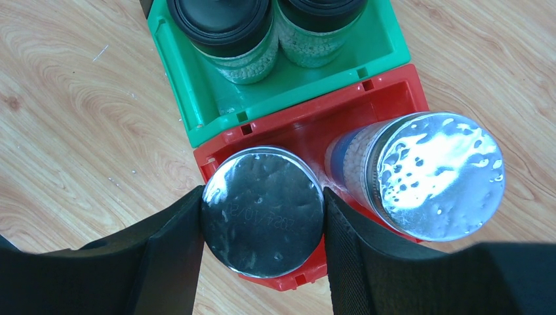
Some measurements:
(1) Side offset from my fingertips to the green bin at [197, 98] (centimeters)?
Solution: My estimate is 6.0 centimeters to the left.
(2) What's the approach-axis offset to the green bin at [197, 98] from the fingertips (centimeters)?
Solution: The green bin at [197, 98] is 10.7 centimeters ahead.
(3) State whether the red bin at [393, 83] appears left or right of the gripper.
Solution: Confirmed: right.
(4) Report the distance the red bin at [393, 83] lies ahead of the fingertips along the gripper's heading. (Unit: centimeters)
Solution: Approximately 8.1 centimeters.
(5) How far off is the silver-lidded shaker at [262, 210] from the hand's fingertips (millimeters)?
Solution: 29 millimeters in a straight line.
